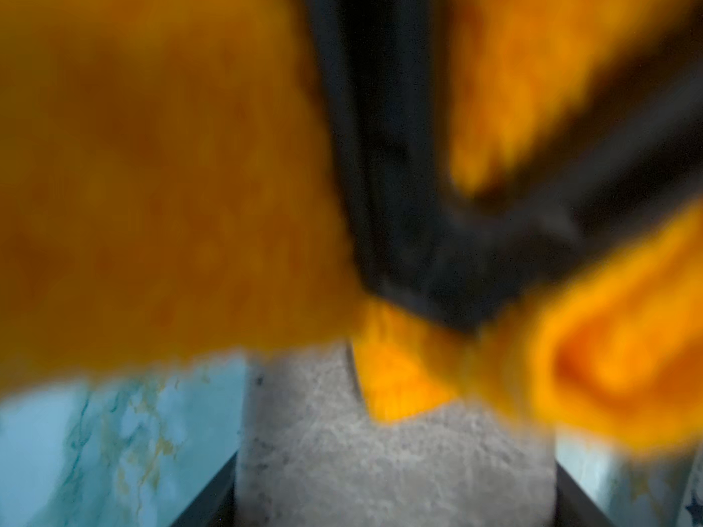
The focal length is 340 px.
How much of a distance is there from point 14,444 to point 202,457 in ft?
0.283

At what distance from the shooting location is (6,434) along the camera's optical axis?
0.529 feet

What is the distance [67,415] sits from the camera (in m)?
0.155

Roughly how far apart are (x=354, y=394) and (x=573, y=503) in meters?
0.056

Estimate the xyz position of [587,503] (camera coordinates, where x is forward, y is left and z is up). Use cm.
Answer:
(7.1, -5.3, -5.0)

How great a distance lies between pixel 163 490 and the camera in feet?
0.470

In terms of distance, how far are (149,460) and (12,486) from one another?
2.51 inches

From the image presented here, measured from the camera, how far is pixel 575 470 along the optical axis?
10.9 centimetres

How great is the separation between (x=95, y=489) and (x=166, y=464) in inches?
1.29

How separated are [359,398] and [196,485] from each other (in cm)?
11.2

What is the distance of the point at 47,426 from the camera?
15.7 centimetres

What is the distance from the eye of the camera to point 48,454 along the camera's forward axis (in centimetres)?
15.6

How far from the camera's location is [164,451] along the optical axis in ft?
0.473

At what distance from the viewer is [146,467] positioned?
0.477ft

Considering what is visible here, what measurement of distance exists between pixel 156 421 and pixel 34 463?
0.190ft

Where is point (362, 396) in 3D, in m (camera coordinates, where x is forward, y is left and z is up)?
(0.065, -0.002, -0.024)

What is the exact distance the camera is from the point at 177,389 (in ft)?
0.475

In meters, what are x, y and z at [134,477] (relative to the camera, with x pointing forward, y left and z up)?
(0.146, 0.086, -0.080)
